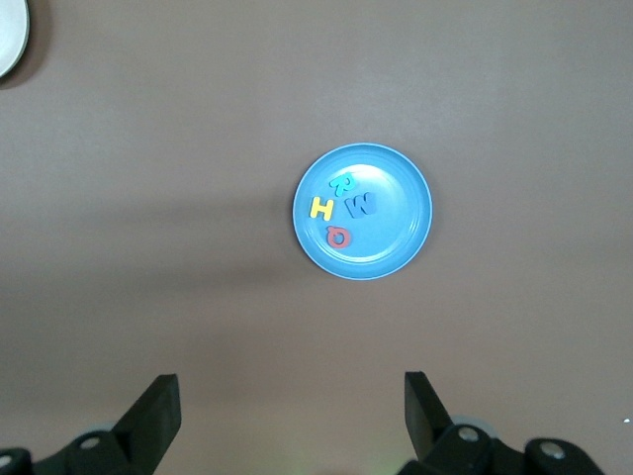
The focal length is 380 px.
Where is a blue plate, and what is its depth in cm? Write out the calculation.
Pixel: (363, 205)
Endpoints: (293, 211), (431, 211)
Span in the image = 431 - 293 = 138 px
Actual span ~ 19.7 cm
Depth = focal length * actual span / span in the image = 380 * 19.7 / 138 = 54.2 cm
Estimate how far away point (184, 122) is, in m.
0.54
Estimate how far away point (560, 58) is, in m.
0.52
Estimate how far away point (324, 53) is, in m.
0.52
